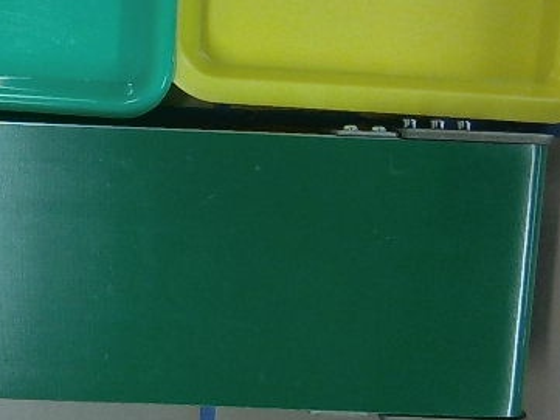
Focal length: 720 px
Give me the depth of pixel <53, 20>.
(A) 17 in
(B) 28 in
A
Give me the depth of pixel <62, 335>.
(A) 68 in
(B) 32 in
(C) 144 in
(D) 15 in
D
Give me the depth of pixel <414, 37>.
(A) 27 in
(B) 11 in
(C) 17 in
C
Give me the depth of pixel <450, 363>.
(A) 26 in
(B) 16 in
B
